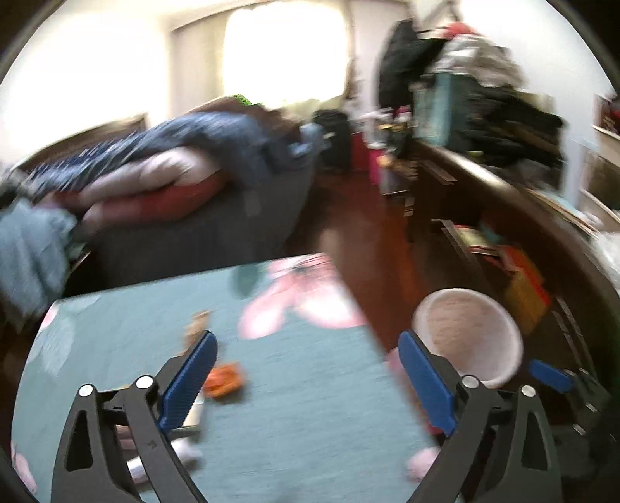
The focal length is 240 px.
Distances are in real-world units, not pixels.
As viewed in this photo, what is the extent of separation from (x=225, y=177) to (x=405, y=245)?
116.8 centimetres

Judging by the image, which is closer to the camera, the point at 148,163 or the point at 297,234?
the point at 148,163

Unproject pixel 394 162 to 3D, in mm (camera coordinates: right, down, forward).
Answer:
(698, -817, 1658)

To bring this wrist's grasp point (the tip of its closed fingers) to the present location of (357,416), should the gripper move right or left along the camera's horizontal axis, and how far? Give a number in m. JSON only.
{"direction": "right", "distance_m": 0.045}

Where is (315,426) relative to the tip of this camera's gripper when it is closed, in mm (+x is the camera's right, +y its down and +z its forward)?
(8, 103, 39)

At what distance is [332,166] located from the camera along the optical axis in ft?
8.225

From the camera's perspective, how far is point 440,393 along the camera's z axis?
0.214ft

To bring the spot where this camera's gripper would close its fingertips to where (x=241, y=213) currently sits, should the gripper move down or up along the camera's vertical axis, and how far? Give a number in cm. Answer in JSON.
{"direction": "up", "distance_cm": 16.7}

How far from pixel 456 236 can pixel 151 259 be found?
97.5 cm

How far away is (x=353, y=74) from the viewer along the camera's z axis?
2079 mm

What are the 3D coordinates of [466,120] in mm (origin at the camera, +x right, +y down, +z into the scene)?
(608, -551, 618)

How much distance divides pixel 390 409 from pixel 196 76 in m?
3.688

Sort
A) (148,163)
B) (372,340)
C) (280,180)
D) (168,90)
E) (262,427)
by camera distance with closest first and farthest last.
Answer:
(262,427) → (372,340) → (148,163) → (280,180) → (168,90)

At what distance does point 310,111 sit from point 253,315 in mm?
2914

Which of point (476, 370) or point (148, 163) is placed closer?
point (476, 370)

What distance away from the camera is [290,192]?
1.064 m

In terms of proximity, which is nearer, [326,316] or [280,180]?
[326,316]

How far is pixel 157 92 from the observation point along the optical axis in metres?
2.015

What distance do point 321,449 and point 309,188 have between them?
1573 millimetres

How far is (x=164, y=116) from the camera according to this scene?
2.304m

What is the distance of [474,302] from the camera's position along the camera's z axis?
1.295 ft

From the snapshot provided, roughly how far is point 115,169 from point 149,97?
274.9cm

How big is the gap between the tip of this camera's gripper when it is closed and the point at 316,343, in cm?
12.4

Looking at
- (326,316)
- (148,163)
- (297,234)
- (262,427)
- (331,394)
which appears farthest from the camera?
(297,234)

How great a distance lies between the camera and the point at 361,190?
2.096 m

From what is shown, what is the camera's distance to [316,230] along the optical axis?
1511 mm

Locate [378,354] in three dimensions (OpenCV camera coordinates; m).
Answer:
(0.075, 0.093, 0.228)
